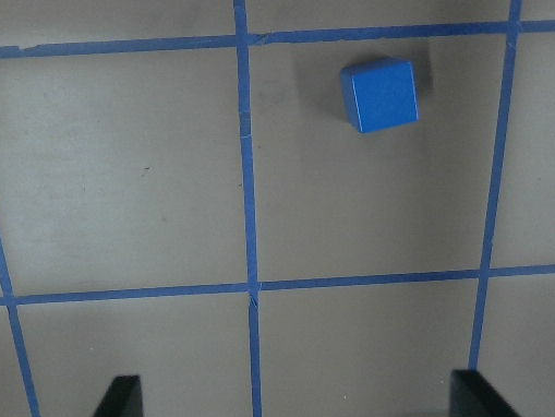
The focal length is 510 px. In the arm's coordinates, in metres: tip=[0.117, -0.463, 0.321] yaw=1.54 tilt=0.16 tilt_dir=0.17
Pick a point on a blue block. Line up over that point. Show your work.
Blue block: pixel (379, 86)
Where the gripper would land: (257, 171)
Gap right in the image ≈ 0.098 m
Gap up in the image ≈ 0.077 m
Image right, in the arm's axes = (cos(yaw), sin(yaw)) = (cos(1.54), sin(1.54)) = (0.031, 1.000)
Image up, in the arm's axes = (-sin(yaw), cos(yaw)) = (-1.000, 0.031)
Move = gap right * image right + gap up * image up = 0.098 * (0.031, 1.000) + 0.077 * (-1.000, 0.031) = (-0.074, 0.100) m
Target = tip + move = (0.117, -0.463) + (-0.074, 0.100) = (0.043, -0.363) m
Distance to move = sqrt((-0.074)^2 + 0.100^2) = 0.124 m
Already lined up (within 0.02 m)? 0.124 >= 0.02, so no
